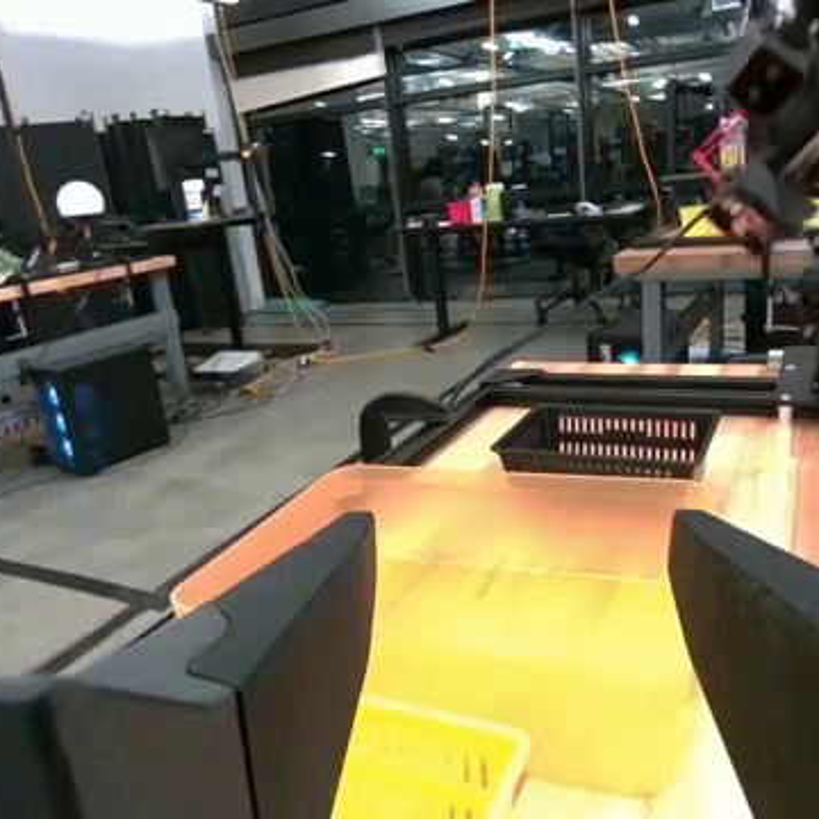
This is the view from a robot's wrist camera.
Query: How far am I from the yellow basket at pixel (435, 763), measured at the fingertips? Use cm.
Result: 20.8 cm in a straight line.
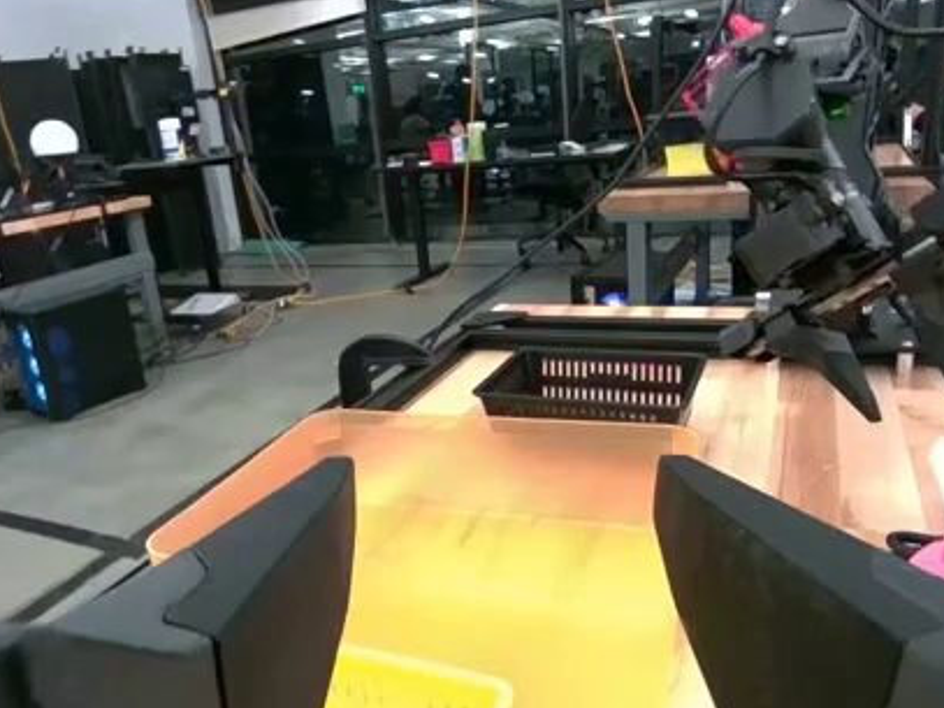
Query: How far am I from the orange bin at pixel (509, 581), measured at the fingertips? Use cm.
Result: 32.9 cm in a straight line.
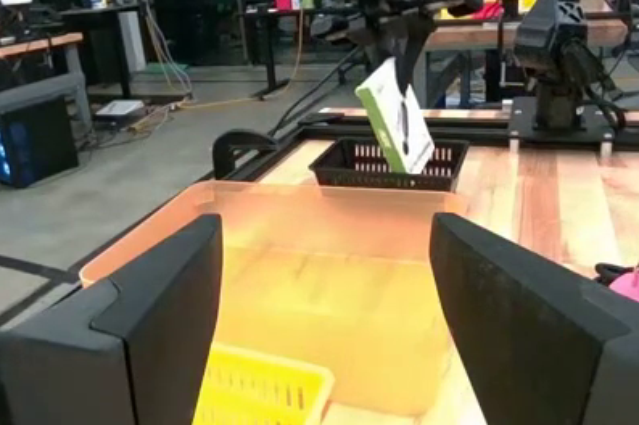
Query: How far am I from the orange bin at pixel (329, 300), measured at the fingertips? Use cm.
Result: 32.9 cm in a straight line.
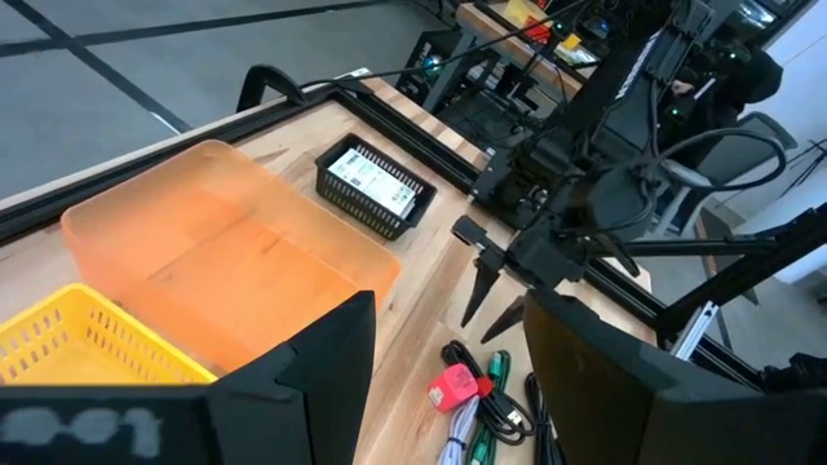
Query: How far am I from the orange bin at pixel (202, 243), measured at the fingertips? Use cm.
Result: 40.6 cm in a straight line.
